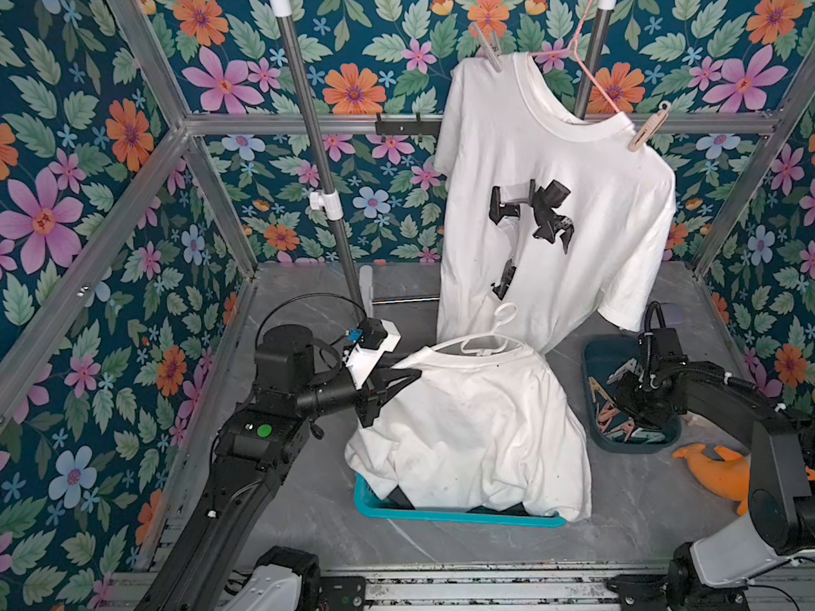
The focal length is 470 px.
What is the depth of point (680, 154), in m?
1.03
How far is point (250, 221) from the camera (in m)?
1.16
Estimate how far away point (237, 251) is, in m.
1.19
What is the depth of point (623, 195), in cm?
66.9
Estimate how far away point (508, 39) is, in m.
0.84
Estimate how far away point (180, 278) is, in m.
0.98
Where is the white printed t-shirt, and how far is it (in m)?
(554, 213), 0.768 m
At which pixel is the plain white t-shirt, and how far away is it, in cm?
(484, 421), 75.5 cm
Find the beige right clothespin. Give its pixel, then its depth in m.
(653, 127), 0.591 m
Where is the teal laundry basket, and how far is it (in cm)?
(394, 508), 80.7 cm
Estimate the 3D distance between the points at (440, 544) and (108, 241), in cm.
72.4
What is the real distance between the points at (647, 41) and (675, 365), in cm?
58.0
